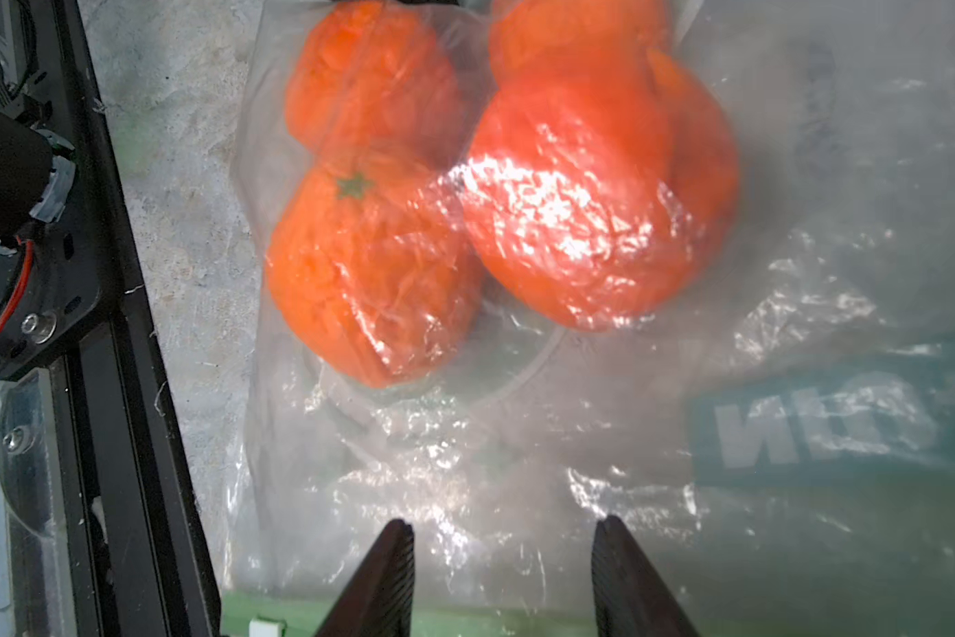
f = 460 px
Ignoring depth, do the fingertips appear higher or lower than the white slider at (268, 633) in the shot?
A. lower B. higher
B
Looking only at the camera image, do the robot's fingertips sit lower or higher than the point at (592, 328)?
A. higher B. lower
B
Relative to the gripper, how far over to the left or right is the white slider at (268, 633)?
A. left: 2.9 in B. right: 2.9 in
A
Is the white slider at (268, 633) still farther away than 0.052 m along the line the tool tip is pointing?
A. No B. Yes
A
